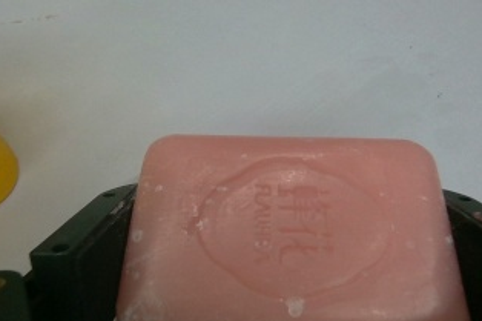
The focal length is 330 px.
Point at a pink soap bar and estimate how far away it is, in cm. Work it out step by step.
Location: (290, 254)
Edge pixels: (129, 242), (453, 248)
Span in the image = √((453 - 129)² + (248 - 242)²) = 324 px
Real span ≈ 7.1 cm
Depth = focal length · real span / span in the image = 330 · 7.1 / 324 = 7.2 cm
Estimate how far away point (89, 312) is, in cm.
6.5
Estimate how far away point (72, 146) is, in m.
0.12
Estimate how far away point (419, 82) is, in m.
0.13
